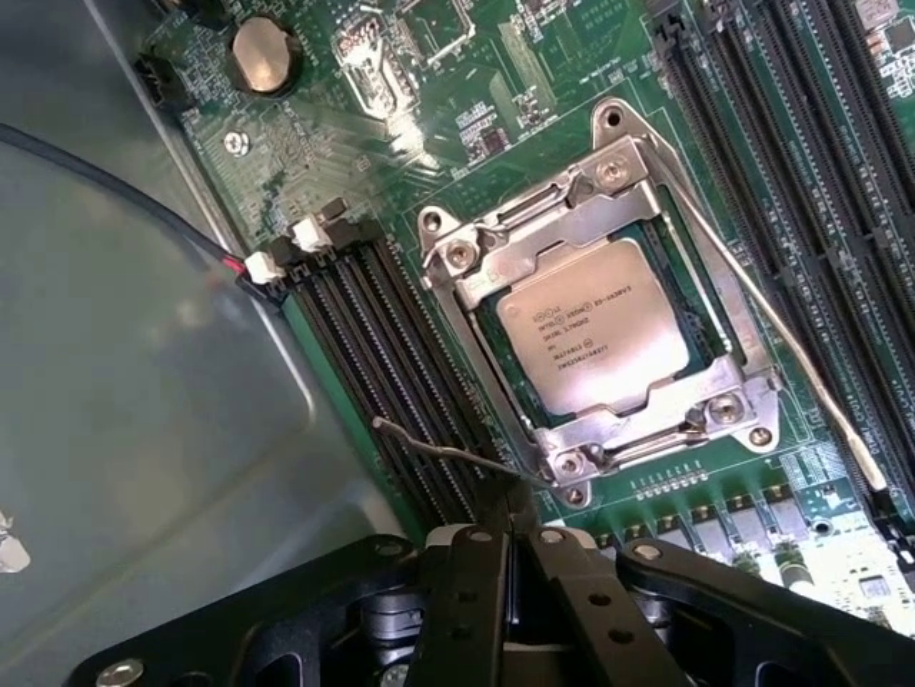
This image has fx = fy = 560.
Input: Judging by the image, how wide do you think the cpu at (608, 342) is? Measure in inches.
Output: Approx. 1.7 in
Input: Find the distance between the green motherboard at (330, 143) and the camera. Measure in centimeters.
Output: Approx. 17.0 cm
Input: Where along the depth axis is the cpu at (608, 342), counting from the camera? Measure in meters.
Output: Approx. 0.153 m
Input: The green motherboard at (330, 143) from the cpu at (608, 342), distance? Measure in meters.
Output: Approx. 0.101 m
